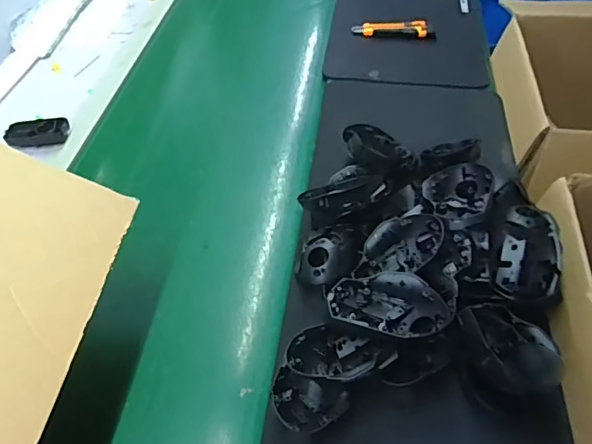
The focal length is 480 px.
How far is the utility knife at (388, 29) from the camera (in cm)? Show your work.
Edge pixels: (350, 29), (432, 29)
Actual size across the view ≈ 16.3 cm
Apparent size = 432 − 350 = 82 px
Depth = focal length × actual size / apparent size = 480 × 16.3 / 82 = 95.4 cm
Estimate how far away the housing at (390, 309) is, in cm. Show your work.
Edge pixels: (326, 306), (450, 306)
Actual size across the view ≈ 12.7 cm
Apparent size = 450 − 326 = 124 px
Depth = focal length × actual size / apparent size = 480 × 12.7 / 124 = 49.2 cm
